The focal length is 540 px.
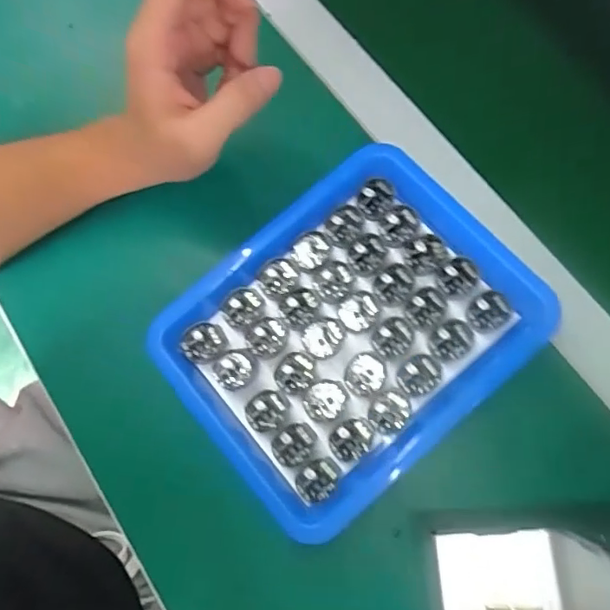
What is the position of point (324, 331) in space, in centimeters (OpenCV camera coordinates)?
(1.3, 1.7, 35.4)

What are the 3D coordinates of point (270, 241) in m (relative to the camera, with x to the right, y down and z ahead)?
(-0.023, -0.043, 0.365)

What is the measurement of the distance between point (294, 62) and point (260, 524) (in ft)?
1.11

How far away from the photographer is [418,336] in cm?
34.6

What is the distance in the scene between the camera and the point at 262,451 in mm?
338

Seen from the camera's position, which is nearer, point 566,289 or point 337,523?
point 337,523

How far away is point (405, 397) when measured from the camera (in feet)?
1.11

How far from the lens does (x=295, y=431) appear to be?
0.34 m

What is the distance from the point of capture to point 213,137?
302mm

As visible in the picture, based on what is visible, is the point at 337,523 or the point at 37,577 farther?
the point at 37,577

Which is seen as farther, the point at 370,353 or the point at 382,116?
the point at 382,116

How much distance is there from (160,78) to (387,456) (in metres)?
0.25

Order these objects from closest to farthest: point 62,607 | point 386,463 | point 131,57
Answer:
point 131,57, point 386,463, point 62,607

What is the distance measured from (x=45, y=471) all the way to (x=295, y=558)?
237 millimetres

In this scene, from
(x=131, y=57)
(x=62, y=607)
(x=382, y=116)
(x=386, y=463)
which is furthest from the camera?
(x=382, y=116)

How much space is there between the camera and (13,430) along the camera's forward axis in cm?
45.3

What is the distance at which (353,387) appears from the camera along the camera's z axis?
13.54 inches

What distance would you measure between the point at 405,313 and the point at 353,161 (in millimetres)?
109

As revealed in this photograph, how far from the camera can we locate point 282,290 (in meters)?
0.36

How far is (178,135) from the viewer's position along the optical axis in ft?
0.98

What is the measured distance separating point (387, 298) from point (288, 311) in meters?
0.07

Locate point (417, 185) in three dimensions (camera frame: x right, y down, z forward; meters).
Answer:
(0.075, -0.079, 0.359)

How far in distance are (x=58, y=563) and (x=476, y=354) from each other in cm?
33.2
